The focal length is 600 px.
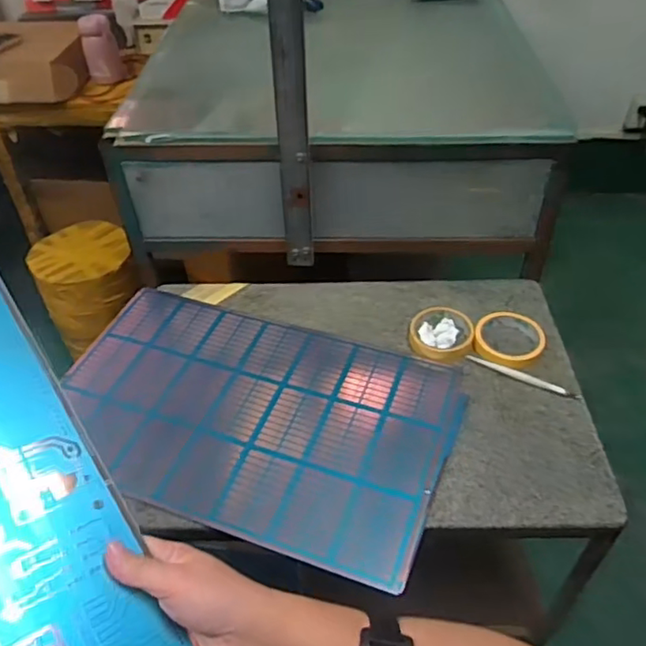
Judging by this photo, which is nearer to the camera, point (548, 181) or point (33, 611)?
point (33, 611)

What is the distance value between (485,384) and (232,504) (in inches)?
14.05

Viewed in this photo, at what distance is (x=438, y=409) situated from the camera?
755 mm

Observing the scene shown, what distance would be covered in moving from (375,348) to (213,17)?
2.433 ft

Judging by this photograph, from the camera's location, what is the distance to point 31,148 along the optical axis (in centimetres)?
143.4

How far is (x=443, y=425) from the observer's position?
73.7cm

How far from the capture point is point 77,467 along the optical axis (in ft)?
1.391

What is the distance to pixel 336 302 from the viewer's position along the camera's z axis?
2.987ft

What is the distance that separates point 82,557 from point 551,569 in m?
0.946

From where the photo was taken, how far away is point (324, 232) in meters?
0.894

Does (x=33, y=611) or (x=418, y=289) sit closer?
(x=33, y=611)

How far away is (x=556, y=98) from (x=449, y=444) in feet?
1.934

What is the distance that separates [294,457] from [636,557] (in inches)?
35.87

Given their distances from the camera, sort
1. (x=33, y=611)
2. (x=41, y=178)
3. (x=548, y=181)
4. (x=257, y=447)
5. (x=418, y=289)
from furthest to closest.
1. (x=41, y=178)
2. (x=418, y=289)
3. (x=548, y=181)
4. (x=257, y=447)
5. (x=33, y=611)

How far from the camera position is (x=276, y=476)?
69.9 cm

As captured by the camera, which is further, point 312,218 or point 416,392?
point 312,218

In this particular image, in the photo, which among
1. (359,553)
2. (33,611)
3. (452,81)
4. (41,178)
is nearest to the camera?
(33,611)

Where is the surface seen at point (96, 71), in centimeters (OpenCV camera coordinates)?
(-50.2, -55.8, 132.1)

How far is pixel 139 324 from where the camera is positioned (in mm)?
874

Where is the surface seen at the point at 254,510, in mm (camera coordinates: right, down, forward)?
(-77, 211, 669)

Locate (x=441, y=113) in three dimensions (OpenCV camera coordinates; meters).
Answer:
(0.214, -0.378, 1.074)

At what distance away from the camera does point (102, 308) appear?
49.46 inches

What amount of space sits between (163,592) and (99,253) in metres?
1.021
